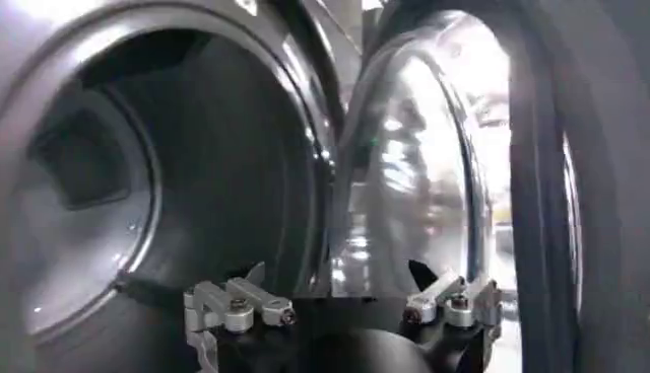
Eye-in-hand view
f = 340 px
Quick one: depth of pixel (x=305, y=22)?
A: 0.17 meters
B: 0.27 meters
C: 0.44 meters
D: 0.71 meters
C
